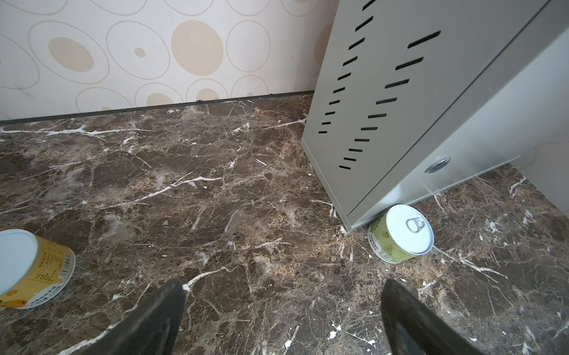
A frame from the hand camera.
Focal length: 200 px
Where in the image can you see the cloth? No cloth visible
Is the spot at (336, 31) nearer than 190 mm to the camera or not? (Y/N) N
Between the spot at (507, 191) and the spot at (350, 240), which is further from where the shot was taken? The spot at (507, 191)
